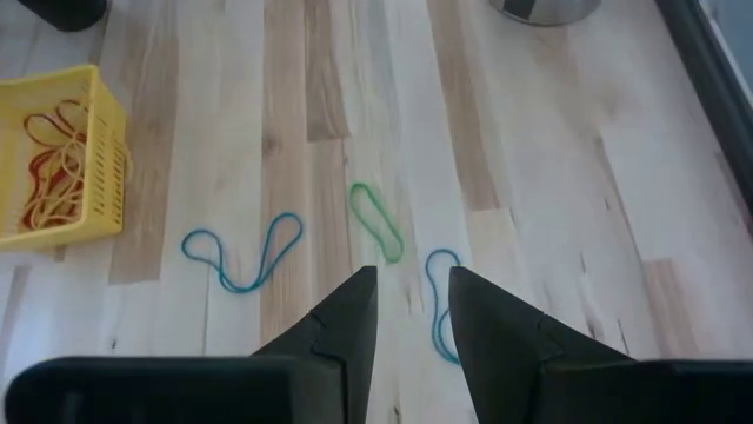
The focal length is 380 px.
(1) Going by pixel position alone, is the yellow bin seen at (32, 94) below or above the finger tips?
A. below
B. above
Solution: B
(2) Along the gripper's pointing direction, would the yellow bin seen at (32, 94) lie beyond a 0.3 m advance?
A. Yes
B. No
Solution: B
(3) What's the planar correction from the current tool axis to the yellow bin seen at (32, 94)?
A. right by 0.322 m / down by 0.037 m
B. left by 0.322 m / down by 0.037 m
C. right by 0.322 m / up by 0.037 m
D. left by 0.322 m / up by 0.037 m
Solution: D
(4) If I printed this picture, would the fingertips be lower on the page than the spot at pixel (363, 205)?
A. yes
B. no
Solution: A
